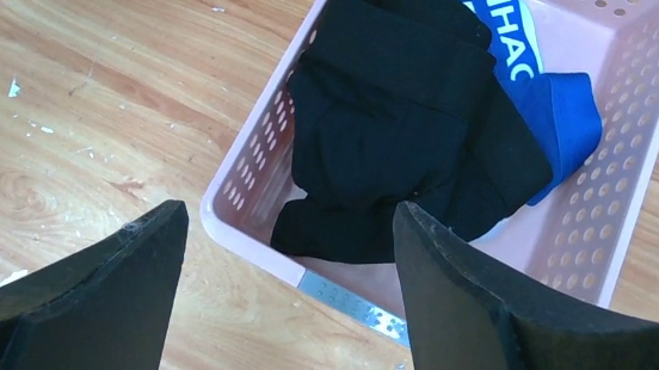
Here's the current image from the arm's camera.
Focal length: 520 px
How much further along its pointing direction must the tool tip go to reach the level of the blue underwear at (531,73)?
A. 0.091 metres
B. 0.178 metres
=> B.
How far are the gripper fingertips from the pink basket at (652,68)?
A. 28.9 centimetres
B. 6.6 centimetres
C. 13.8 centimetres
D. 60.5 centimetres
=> A.
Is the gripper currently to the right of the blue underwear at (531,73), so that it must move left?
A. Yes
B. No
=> B.
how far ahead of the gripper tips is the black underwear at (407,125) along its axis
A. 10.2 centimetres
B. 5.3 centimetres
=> A.
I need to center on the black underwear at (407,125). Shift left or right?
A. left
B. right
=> B.
